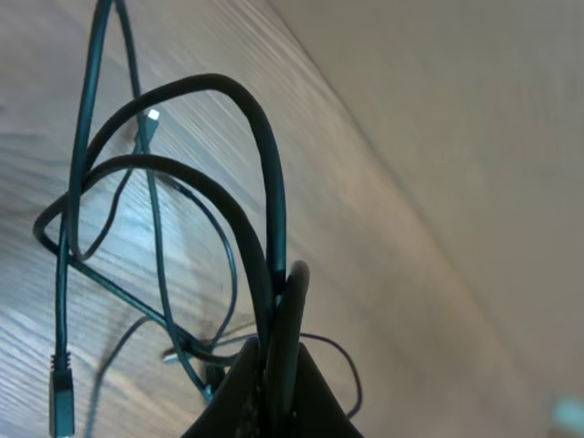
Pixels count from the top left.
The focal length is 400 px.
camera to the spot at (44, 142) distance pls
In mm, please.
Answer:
309 mm.
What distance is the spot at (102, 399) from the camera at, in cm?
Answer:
35.0 cm.
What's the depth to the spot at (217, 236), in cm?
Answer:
39.9 cm.
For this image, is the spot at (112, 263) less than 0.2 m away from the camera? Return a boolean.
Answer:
False
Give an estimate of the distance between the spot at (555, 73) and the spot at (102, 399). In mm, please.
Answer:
466 mm.
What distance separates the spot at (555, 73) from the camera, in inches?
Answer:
12.1 in.
